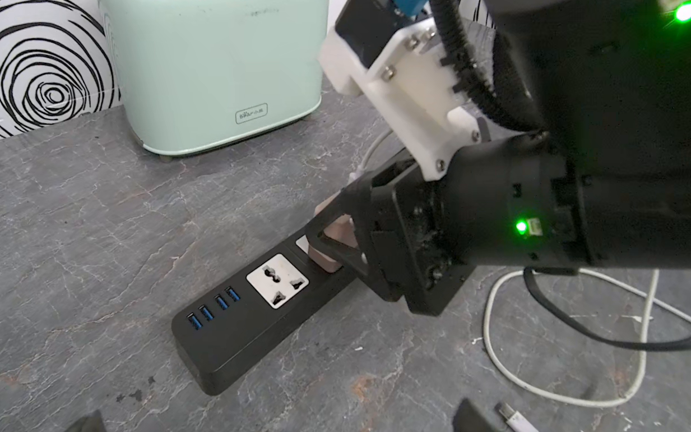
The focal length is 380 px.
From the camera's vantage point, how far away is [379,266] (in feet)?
0.675

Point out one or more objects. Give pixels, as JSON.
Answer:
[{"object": "looped white cable", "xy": [522, 427]}]

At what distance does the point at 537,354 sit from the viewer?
0.991 ft

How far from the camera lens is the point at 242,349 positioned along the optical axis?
0.757 feet

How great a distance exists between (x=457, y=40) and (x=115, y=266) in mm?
287

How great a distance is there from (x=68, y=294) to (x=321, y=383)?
8.11 inches

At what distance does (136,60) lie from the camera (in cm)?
30.4

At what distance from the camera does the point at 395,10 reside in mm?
180

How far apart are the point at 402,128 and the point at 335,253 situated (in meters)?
0.093

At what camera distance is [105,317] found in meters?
0.256

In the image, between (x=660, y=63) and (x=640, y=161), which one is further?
(x=640, y=161)

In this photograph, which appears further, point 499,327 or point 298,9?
point 298,9

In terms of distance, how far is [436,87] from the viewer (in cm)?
19.2

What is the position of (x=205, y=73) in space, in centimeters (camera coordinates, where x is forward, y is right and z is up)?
(33.5, -13.2, 12.5)

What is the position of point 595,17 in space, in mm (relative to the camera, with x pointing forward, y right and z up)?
(97, 55, 42)

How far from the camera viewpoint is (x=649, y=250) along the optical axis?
14.9cm

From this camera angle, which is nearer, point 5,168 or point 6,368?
point 6,368

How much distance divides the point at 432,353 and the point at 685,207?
0.602ft
